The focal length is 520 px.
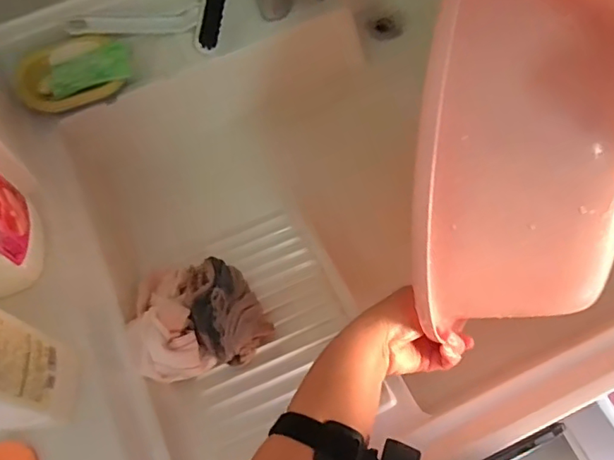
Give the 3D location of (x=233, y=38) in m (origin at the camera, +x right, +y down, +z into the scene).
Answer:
(-0.097, -0.251, 0.729)

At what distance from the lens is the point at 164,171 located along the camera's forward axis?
2.268 feet

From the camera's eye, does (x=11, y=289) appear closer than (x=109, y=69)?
Yes

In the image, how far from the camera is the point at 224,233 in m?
0.684

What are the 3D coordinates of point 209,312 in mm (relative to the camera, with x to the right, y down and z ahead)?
(-102, 89, 550)

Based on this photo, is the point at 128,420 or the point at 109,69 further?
the point at 109,69

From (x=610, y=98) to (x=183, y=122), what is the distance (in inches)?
20.22

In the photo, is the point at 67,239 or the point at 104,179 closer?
the point at 67,239

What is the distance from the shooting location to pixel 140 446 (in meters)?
0.484

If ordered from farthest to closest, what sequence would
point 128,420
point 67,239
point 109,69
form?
point 109,69 > point 67,239 > point 128,420

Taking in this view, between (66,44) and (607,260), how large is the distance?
2.128 feet

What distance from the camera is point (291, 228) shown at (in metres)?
0.689

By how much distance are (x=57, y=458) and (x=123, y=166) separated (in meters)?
0.357

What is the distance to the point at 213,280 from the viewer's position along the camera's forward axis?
0.581m

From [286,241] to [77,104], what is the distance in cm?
30.7

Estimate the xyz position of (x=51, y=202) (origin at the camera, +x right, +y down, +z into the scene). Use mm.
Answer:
(-278, -28, 585)

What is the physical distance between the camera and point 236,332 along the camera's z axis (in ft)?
1.720

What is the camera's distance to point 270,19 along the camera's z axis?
0.740 m

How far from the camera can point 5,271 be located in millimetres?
524

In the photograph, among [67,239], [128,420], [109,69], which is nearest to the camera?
[128,420]

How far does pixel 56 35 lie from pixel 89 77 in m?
0.104

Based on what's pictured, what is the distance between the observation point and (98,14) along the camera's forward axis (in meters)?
0.700

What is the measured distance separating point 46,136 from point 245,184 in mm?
239
